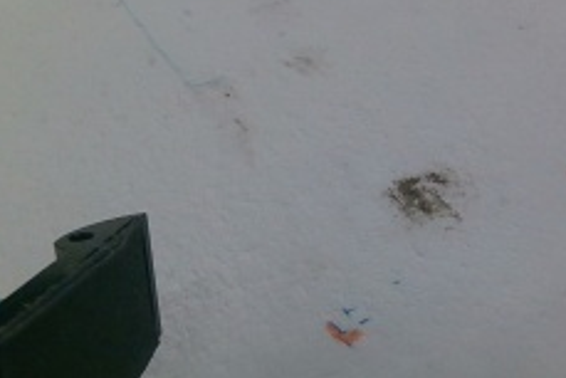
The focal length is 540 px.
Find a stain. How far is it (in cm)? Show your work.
Pixel: (418, 191)
Opposite edges: (392, 198), (448, 194)
Span in pixels = sqrt((448 - 392)**2 + (198 - 194)**2) = 56 px
Real span ~ 1.8 cm
Depth = focal length * real span / span in pixels = 540 * 1.8 / 56 = 17.4 cm
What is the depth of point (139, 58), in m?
0.19
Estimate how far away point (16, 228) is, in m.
0.14
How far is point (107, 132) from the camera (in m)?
0.17
